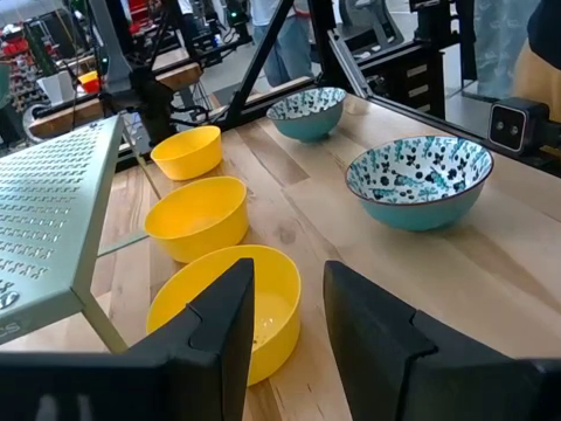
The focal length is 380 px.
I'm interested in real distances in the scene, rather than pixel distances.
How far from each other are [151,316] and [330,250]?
6.97 inches

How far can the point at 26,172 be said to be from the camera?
0.329m

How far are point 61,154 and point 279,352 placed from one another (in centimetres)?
26.8

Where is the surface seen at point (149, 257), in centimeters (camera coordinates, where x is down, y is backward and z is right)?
(5.7, -44.9, -15.9)

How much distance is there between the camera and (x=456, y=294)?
0.963 ft

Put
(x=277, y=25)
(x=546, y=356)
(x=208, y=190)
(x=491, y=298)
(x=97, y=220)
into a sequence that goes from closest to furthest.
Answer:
(x=97, y=220) < (x=546, y=356) < (x=491, y=298) < (x=208, y=190) < (x=277, y=25)

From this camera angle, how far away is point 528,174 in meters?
0.390

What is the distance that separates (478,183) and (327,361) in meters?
0.181

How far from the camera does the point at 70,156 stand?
0.334 m

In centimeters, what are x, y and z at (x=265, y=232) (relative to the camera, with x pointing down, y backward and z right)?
(2.4, -42.7, -1.7)

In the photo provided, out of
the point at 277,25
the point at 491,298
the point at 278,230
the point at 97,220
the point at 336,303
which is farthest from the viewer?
the point at 277,25

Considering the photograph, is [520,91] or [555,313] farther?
[520,91]

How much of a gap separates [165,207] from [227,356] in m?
0.417

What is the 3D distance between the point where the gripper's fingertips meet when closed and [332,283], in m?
0.016

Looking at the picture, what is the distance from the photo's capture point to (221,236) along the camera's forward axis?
0.397m

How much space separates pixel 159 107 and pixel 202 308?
0.706m

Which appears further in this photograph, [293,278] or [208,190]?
[208,190]

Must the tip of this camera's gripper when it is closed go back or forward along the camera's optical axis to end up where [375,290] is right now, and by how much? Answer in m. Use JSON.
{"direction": "back", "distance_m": 0.024}

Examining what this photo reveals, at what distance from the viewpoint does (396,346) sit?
6.5cm

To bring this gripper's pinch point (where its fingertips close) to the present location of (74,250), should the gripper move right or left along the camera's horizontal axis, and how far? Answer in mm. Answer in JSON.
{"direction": "left", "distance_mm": 104}

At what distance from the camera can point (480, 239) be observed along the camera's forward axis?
0.334m

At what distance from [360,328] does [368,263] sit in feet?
0.897

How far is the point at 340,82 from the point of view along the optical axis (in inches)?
31.09

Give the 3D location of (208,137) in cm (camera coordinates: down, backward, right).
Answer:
(-12.6, -65.1, -12.5)

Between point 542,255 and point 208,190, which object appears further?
point 208,190

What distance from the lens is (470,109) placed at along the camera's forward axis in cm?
275.5

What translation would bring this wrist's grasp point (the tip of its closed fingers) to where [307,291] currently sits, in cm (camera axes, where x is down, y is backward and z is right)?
(5.2, -22.7, 2.0)
